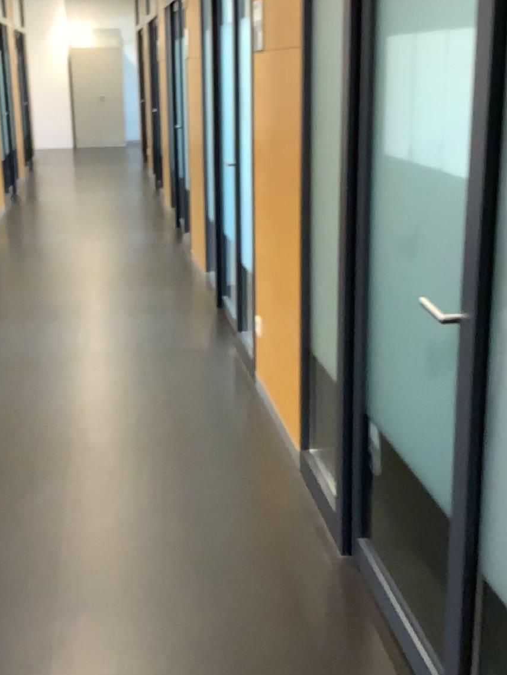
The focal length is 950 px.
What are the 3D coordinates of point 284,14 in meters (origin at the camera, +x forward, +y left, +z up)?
(3.51, -0.11, 1.20)

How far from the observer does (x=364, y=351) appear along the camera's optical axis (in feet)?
9.54

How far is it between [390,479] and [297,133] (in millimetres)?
1340

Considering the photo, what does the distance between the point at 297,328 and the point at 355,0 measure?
147 centimetres

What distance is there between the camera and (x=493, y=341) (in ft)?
6.12

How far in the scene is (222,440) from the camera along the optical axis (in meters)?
3.94

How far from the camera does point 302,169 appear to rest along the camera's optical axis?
11.9ft

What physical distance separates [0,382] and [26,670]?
2335mm

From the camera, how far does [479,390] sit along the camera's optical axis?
194cm

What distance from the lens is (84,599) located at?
2.79 metres

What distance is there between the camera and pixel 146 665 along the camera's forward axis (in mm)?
2500

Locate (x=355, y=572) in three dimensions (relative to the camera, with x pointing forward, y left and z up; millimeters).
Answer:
(2933, -308, -716)

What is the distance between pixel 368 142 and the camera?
2.71 meters

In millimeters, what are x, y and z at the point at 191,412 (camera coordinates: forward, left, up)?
(4230, 278, -337)

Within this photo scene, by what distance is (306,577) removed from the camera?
9.63ft

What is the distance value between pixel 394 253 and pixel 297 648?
1.10 meters
